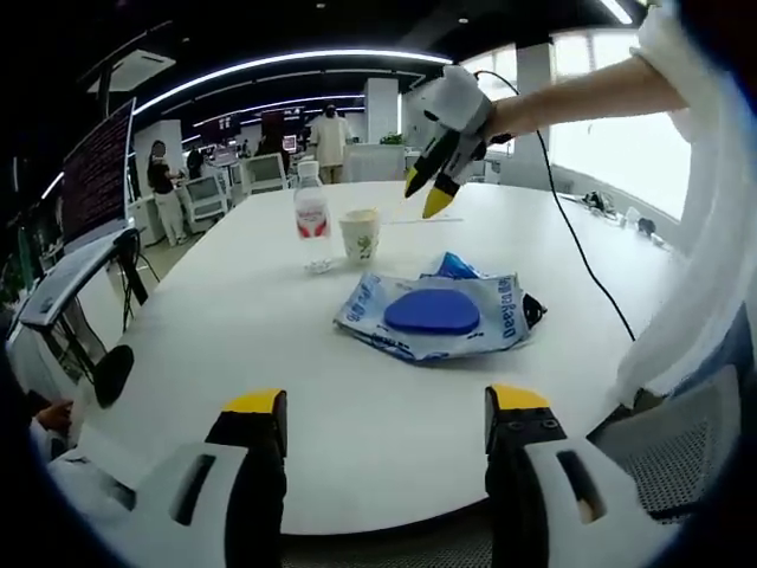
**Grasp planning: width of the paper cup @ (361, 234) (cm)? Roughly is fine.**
6cm

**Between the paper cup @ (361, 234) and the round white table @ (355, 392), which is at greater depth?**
The paper cup

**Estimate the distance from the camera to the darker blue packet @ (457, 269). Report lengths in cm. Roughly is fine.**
35cm

